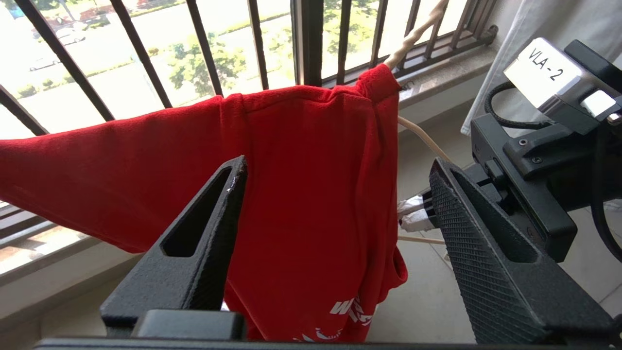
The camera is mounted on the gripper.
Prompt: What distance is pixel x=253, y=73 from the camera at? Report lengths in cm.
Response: The depth is 89 centimetres.

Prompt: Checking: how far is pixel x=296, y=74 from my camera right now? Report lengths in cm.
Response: About 101 centimetres.

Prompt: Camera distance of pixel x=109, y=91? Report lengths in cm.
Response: Its depth is about 71 centimetres.

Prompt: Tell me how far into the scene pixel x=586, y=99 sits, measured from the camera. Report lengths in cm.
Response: It's roughly 14 centimetres from the lens.

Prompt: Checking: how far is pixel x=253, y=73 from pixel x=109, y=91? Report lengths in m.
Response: Roughly 0.36 metres.

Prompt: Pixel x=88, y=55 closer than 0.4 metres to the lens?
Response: no

